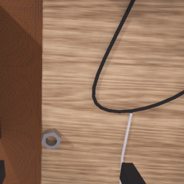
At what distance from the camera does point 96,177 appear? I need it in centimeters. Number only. 37.4
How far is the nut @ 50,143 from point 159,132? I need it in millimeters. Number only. 200
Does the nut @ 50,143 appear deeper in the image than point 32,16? No.
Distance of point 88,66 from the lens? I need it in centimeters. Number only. 31.1
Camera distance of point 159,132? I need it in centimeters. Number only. 35.8
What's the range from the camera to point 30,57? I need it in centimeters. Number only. 95.1
